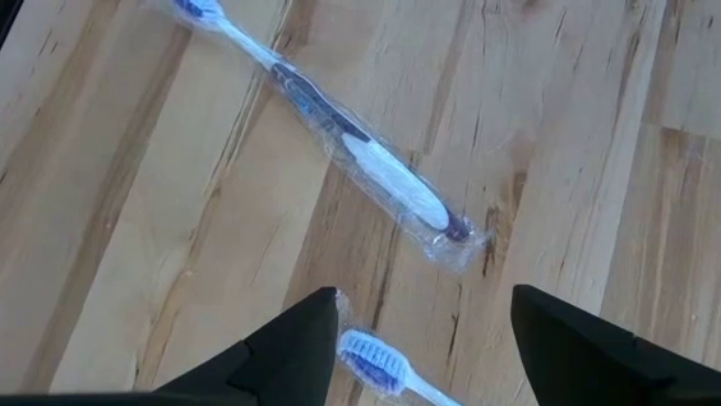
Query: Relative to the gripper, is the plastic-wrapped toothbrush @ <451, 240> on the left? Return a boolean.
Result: False
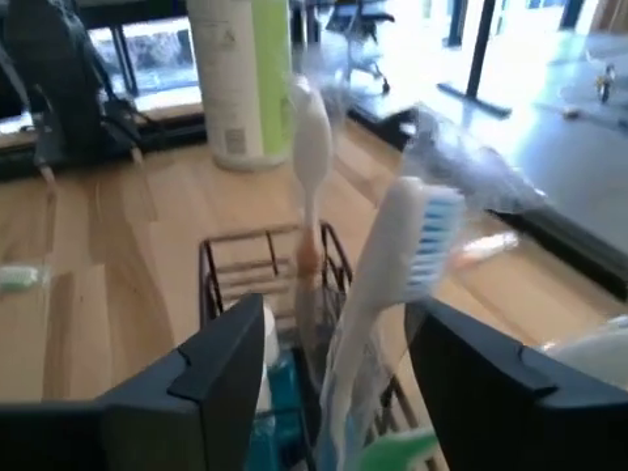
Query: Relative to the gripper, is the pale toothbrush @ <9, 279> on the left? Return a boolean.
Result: True
